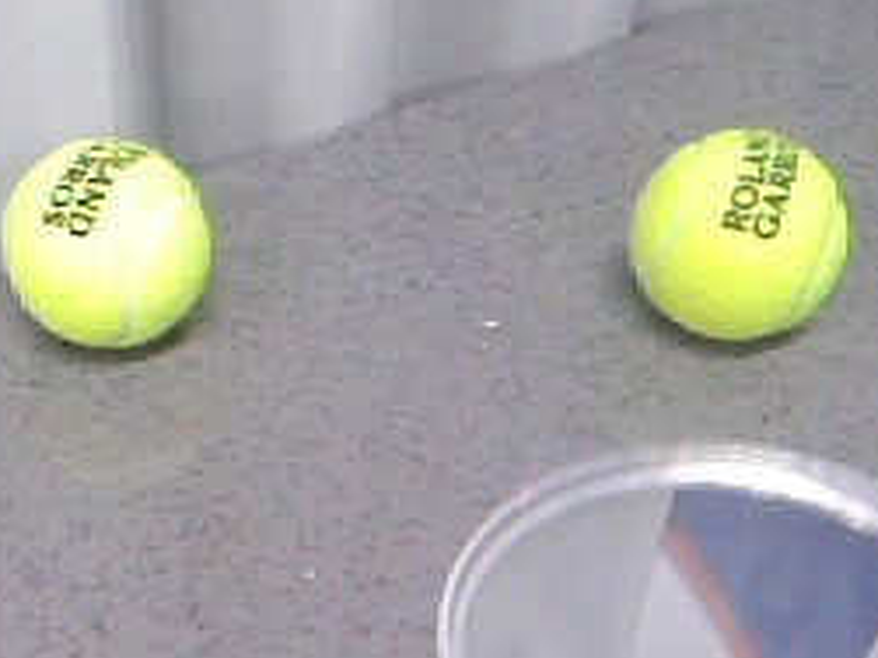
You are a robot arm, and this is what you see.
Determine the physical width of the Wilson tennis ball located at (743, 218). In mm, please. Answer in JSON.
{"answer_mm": 67}
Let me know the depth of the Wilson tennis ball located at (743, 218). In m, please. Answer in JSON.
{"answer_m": 0.530}
